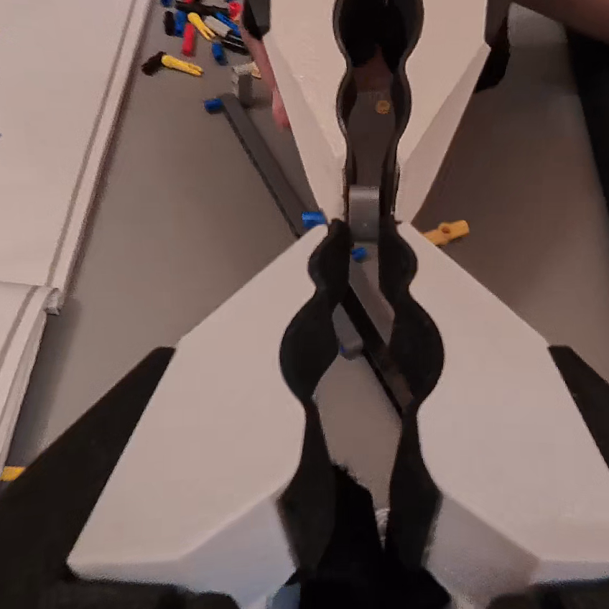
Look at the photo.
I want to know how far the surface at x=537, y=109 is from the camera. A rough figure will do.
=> 33 cm
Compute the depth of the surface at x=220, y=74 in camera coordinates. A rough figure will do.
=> 32 cm
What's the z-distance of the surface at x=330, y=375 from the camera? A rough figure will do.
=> 23 cm
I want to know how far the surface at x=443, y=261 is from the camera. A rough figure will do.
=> 12 cm
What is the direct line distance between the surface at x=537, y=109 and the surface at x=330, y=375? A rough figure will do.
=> 22 cm
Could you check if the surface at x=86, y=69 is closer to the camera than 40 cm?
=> yep
